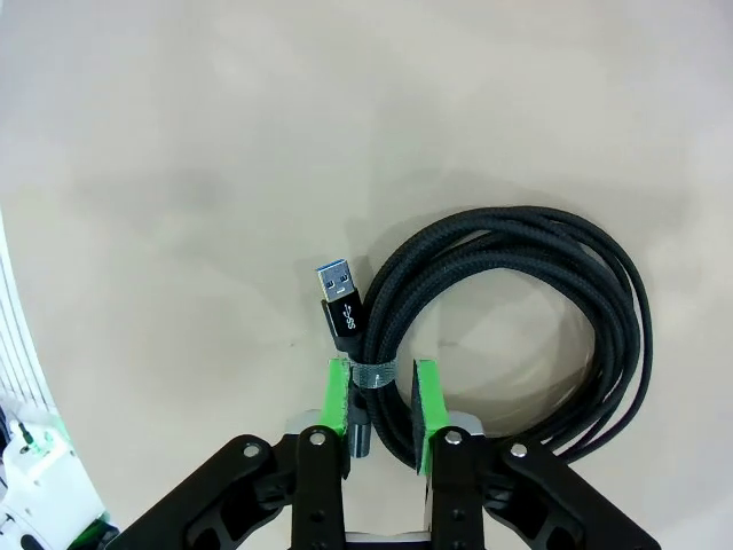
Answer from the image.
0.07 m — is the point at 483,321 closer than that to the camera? No
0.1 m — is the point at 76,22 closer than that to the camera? No
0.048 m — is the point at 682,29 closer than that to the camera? No
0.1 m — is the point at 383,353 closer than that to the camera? No
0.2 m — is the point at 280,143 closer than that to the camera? Yes
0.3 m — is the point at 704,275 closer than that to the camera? Yes
